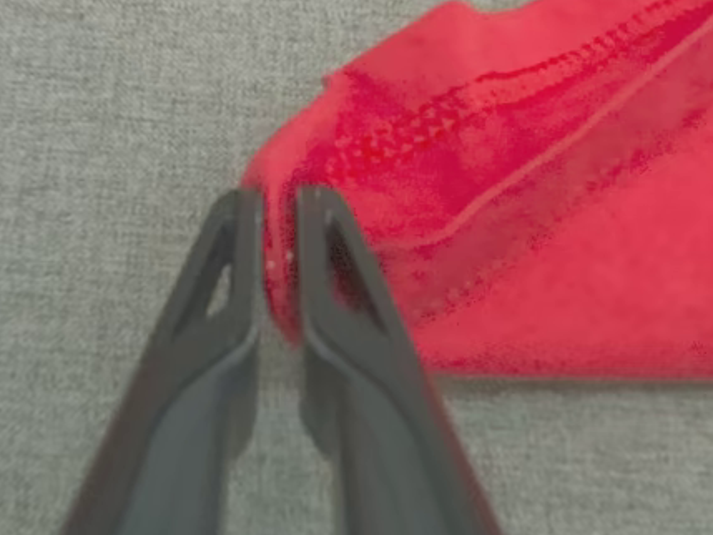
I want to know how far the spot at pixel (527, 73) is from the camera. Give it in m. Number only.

0.144

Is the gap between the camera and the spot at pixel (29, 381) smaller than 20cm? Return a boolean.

true

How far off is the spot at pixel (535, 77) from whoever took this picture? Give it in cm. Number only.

14.4

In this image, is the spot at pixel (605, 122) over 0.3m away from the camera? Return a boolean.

false

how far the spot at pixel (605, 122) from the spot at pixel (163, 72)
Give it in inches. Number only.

3.2

